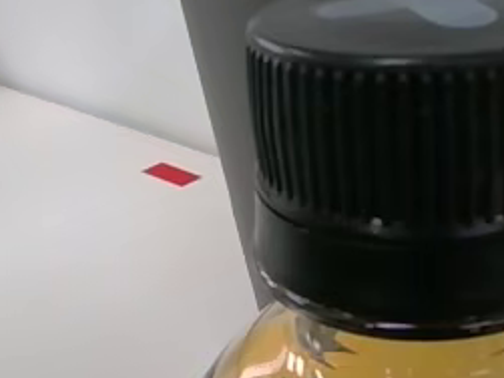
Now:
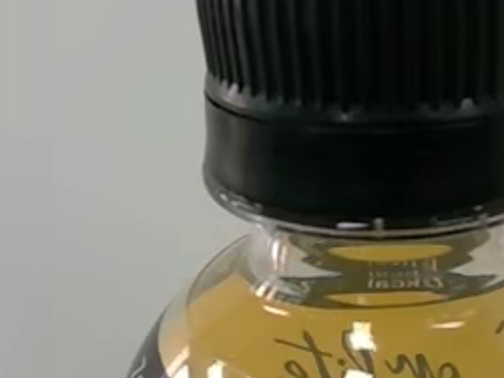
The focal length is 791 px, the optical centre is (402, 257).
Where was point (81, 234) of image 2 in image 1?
out of view
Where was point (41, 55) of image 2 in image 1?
out of view
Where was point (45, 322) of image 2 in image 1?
out of view
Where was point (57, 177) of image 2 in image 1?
out of view
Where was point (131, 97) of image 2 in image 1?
out of view
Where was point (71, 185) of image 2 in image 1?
out of view
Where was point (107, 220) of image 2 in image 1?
out of view
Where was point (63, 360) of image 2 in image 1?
out of view
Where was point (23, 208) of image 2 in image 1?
out of view
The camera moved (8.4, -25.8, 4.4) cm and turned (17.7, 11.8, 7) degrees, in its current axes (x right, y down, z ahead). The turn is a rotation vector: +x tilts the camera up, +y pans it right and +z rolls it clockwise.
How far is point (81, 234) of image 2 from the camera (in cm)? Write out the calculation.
Same point in image 1: out of view, so can't triangulate
Depth ≈ 30.0 cm
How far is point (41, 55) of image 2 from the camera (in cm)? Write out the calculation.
Same point in image 1: out of view, so can't triangulate
Depth ≈ 28.8 cm
